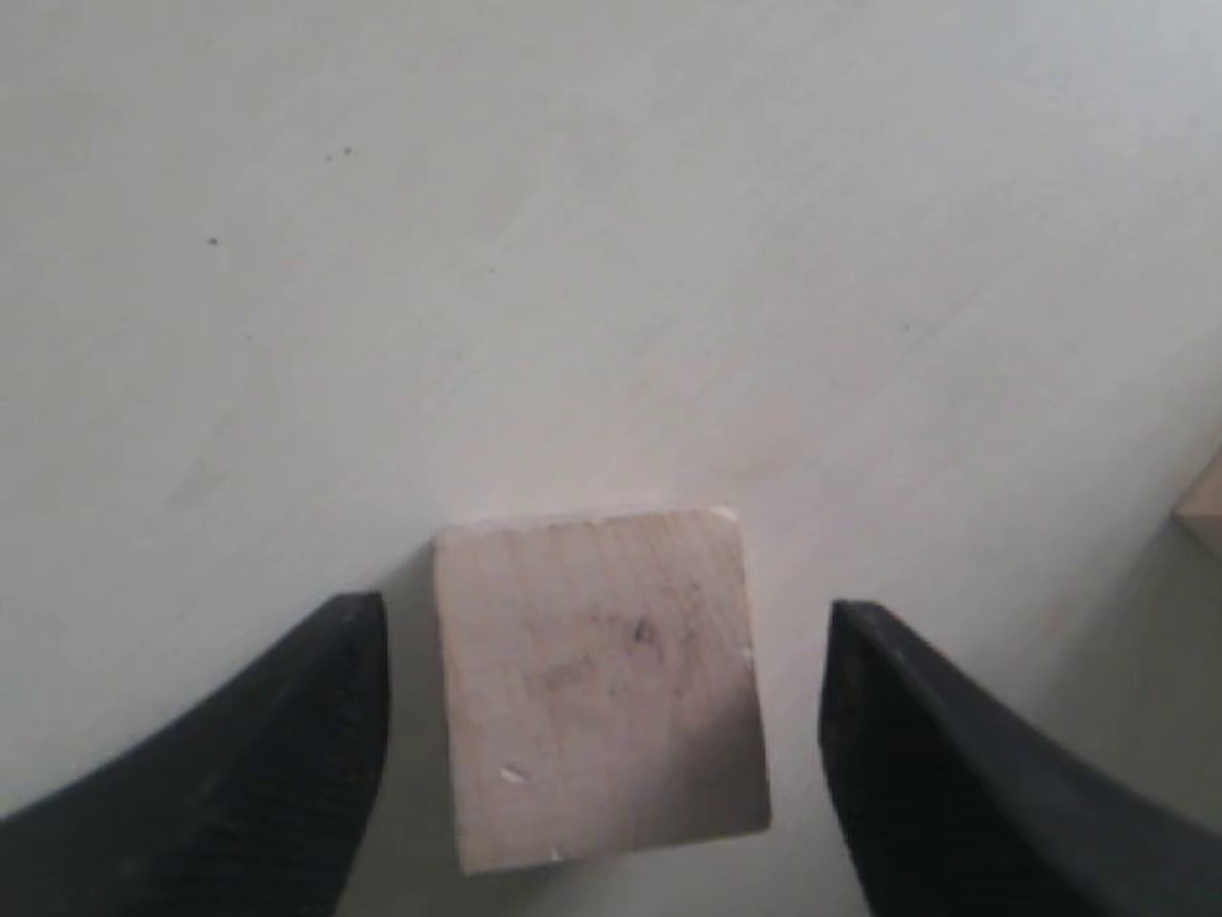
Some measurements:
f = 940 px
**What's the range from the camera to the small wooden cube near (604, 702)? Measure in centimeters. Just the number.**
11.4

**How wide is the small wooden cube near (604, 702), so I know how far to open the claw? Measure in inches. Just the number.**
1.4

